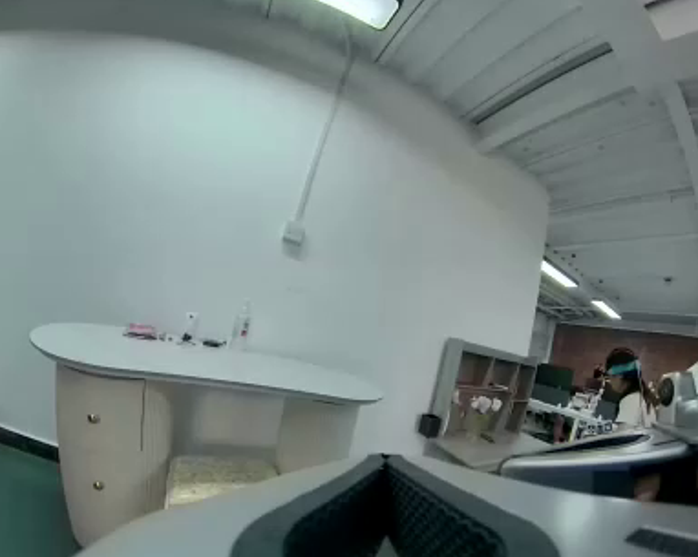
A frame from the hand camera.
nearer item, the point at x=605, y=165 vs the point at x=326, y=307: point at x=326, y=307
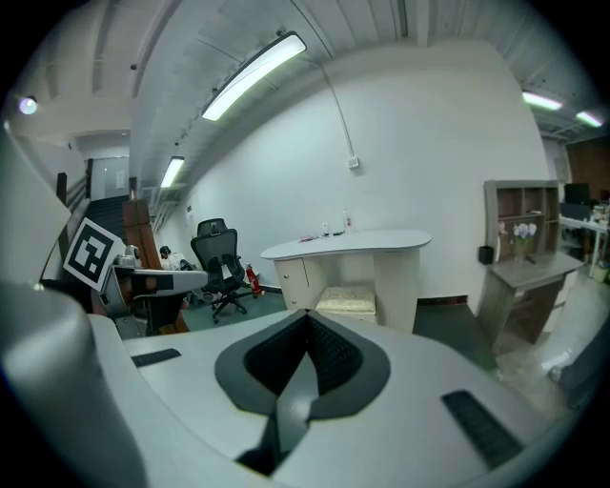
nearer item, the point at x=400, y=255 vs the point at x=324, y=231: point at x=400, y=255
